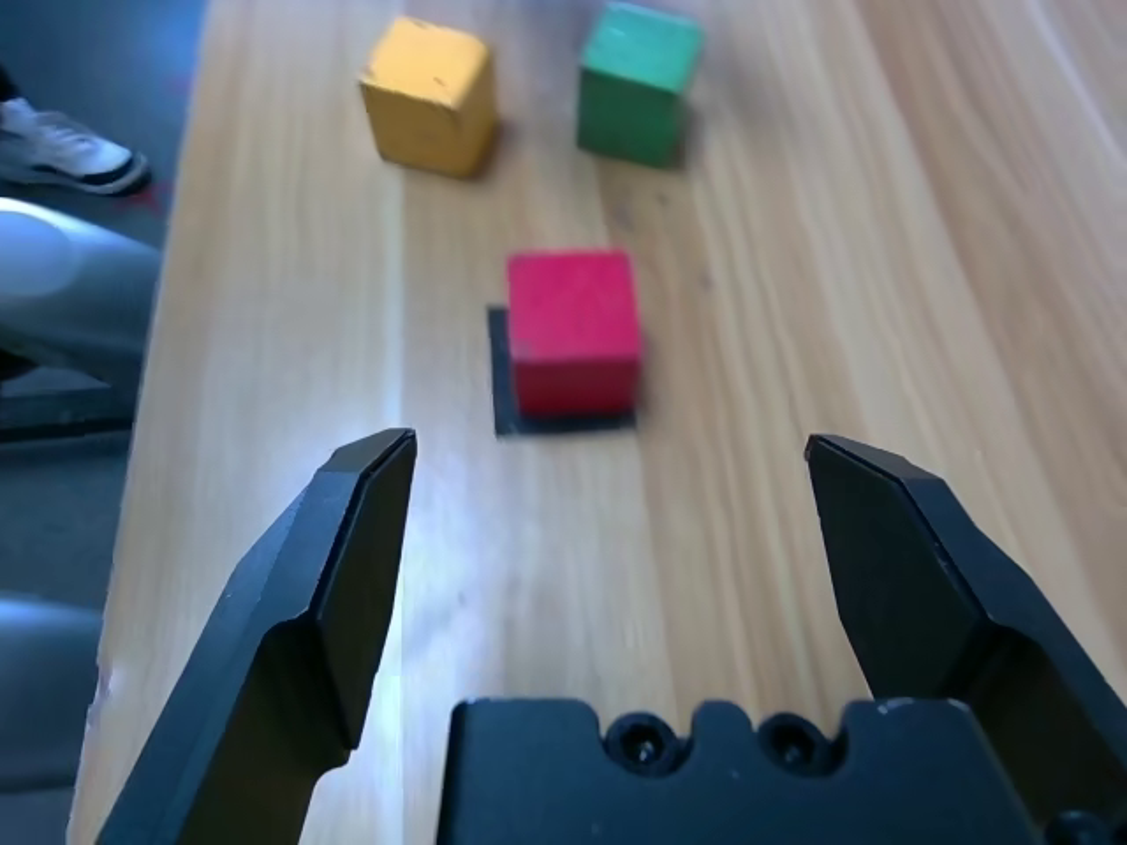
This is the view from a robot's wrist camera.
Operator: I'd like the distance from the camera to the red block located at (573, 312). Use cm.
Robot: about 21.1 cm
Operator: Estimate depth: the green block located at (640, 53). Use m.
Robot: about 0.258 m
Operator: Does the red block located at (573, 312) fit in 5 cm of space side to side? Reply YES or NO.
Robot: YES
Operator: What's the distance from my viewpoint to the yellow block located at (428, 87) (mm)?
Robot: about 251 mm
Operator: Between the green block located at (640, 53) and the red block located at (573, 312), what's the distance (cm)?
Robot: about 11.7 cm
